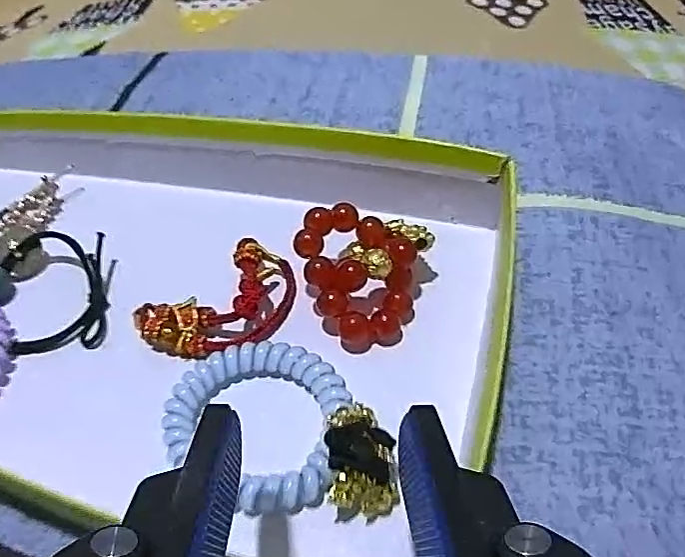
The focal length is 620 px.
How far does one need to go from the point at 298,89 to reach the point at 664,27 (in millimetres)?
440

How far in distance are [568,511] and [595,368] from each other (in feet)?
0.16

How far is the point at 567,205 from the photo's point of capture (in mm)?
232

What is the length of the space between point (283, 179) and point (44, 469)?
0.14 m

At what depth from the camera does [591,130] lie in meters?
0.27

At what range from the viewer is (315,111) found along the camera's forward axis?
28.4 centimetres

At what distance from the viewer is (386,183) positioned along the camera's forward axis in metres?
0.23

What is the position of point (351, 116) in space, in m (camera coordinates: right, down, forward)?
(0.005, -0.075, 0.281)

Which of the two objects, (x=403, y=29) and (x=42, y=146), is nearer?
(x=42, y=146)

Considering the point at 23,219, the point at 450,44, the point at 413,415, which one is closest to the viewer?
the point at 413,415

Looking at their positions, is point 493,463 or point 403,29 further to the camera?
point 403,29

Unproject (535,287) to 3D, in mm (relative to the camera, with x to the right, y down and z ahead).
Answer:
(66, 3, 205)

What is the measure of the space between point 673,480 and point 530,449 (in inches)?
1.75

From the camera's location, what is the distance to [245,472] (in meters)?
0.16

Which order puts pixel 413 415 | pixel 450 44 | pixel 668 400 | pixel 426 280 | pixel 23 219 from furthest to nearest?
pixel 450 44 > pixel 23 219 > pixel 426 280 > pixel 668 400 > pixel 413 415

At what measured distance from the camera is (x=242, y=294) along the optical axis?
195 mm

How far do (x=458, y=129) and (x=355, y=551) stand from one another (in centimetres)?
19.0

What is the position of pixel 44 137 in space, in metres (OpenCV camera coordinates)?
(-0.139, -0.066, 0.258)

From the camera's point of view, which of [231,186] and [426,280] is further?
[231,186]

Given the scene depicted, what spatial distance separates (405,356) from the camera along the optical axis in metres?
0.19

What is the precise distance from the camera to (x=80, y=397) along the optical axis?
7.13 inches

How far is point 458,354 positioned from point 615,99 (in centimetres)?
18.3

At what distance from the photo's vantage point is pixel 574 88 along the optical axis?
29.3 centimetres
